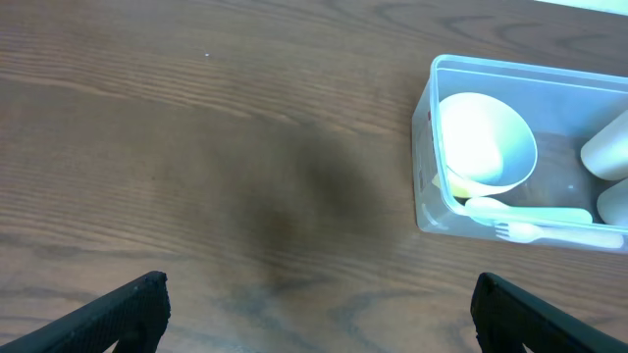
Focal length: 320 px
<question>Quick check: fingertips to the bowl at (486, 138), along the approach axis, how far?</question>
<answer>0.295 m.</answer>
<question>Need to know: does aligning with the container at (424, 158) require a leftward move of the jaws?</question>
<answer>No.</answer>
<question>After a 0.1 m push forward along its pointing axis, is the end effector still shy of the fork at (545, 232)?</question>
<answer>Yes.</answer>
